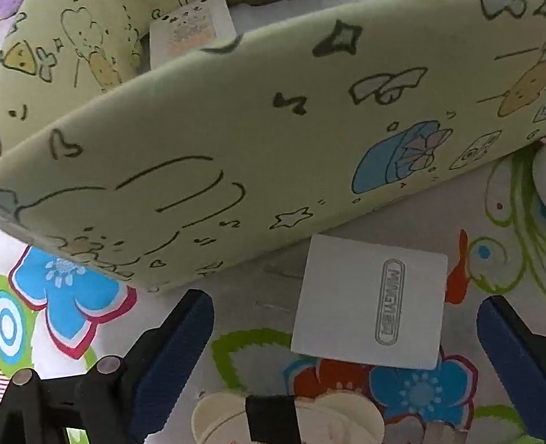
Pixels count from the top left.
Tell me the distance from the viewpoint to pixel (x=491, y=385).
10.3 cm

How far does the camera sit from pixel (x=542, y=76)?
6.4 cm

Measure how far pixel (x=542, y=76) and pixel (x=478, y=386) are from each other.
11.1 cm

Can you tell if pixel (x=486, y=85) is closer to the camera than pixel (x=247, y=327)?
Yes

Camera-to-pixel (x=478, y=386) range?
10.4 cm

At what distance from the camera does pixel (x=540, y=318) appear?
10.6 cm

